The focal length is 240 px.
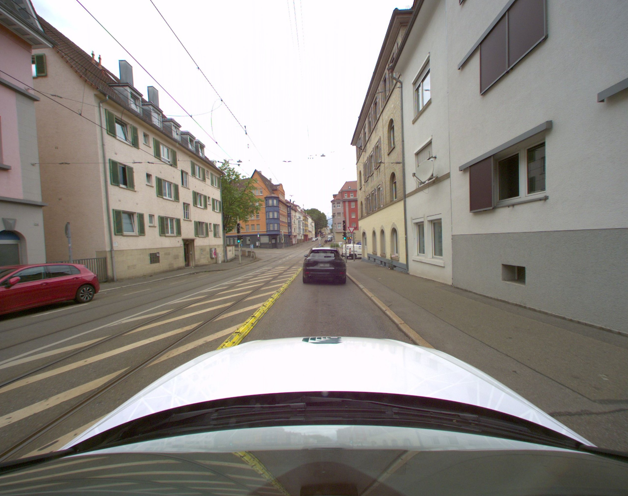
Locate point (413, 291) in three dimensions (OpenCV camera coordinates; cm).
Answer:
(320, 138, 763)

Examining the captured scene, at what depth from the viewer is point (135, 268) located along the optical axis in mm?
15836

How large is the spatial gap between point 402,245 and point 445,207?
4651 mm

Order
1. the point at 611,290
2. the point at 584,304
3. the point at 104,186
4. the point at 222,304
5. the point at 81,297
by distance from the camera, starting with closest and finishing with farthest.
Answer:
the point at 611,290 < the point at 584,304 < the point at 222,304 < the point at 81,297 < the point at 104,186

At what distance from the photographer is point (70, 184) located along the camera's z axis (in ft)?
44.6

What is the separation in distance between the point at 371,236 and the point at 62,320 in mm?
18552

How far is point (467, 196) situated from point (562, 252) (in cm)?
307

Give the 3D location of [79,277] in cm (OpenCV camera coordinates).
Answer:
(-805, 101, 839)

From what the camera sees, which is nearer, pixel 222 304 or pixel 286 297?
pixel 222 304

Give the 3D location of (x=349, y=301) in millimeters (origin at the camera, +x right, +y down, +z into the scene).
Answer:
(1070, 1584, 7210)

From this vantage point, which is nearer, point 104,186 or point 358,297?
point 358,297

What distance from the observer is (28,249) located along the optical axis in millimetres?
10200

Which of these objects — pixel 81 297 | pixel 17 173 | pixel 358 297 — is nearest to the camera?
pixel 358 297

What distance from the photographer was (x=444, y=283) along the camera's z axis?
8456 mm

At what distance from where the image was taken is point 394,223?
1396cm

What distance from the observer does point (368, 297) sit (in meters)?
7.58

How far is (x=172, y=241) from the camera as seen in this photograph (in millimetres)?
19791

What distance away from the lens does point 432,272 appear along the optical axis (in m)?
9.44

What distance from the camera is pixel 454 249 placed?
7.47m

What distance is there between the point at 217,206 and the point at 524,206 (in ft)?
95.9

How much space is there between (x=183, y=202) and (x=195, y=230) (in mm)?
2956

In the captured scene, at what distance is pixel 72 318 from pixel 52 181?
1275 cm

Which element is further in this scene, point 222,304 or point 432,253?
point 432,253
